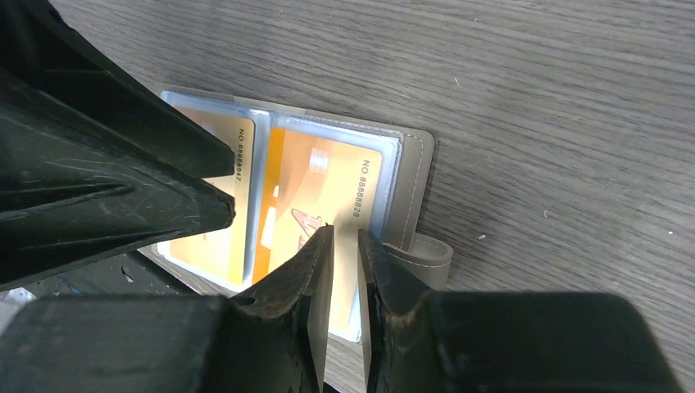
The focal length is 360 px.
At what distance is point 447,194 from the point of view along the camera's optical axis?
0.456 feet

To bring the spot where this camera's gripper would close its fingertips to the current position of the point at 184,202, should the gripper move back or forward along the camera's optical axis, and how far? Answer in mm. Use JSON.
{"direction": "back", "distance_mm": 26}

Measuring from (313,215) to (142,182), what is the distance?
2.73 inches

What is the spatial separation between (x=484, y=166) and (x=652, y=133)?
0.050 meters

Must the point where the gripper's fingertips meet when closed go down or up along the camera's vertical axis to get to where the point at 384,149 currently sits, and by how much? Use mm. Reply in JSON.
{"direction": "up", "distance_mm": 36}

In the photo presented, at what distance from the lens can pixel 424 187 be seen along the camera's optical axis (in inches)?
5.60

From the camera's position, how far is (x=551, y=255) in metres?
0.126

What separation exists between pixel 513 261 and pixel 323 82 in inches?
4.20

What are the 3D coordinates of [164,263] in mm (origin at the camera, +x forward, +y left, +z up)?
(228, 120, -42)

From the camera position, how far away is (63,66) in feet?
0.403

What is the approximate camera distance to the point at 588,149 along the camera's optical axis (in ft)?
0.381

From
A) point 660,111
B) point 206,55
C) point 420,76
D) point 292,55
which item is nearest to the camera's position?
point 660,111

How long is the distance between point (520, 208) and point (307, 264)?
8.0cm

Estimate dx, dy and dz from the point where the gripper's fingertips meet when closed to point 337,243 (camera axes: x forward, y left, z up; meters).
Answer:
(0.008, 0.002, -0.003)

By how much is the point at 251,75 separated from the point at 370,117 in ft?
0.219

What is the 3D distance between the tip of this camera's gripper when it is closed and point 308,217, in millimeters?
21

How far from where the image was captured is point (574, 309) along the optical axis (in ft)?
0.110

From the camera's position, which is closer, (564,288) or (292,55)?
(564,288)

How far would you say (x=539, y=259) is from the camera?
0.420 ft

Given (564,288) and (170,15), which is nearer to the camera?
(564,288)

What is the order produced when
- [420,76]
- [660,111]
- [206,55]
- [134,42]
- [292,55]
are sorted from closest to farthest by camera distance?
[660,111], [420,76], [292,55], [206,55], [134,42]

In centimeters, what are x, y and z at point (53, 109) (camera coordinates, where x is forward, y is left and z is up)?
(9.6, 8.1, 2.4)

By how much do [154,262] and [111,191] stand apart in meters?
0.140

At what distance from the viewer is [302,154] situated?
15.6cm

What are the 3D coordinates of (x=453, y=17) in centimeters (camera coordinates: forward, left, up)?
(12.8, -3.8, 6.5)

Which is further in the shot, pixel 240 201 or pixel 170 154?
pixel 240 201

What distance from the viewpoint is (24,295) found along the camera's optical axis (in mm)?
320
